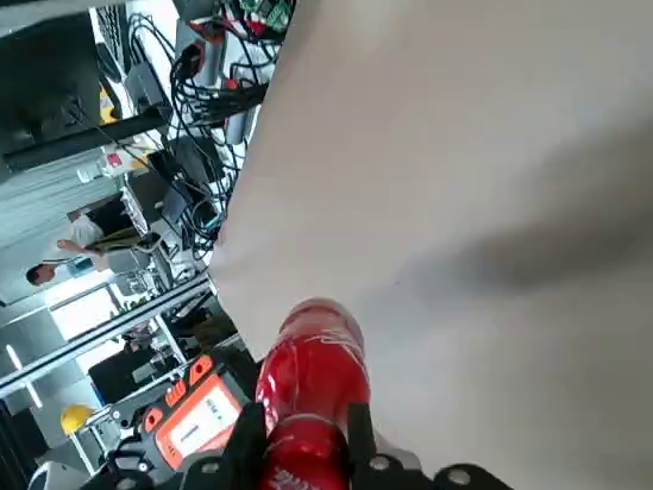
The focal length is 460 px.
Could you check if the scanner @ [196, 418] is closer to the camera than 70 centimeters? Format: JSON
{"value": true}
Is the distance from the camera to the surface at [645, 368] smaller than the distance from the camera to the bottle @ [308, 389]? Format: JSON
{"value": false}
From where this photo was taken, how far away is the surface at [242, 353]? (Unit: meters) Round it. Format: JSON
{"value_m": 0.37}
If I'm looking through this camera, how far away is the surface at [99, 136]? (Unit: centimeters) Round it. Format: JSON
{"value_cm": 104}
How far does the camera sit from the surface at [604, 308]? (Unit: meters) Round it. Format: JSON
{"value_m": 0.33}
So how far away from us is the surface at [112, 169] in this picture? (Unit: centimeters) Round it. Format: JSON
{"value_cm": 133}
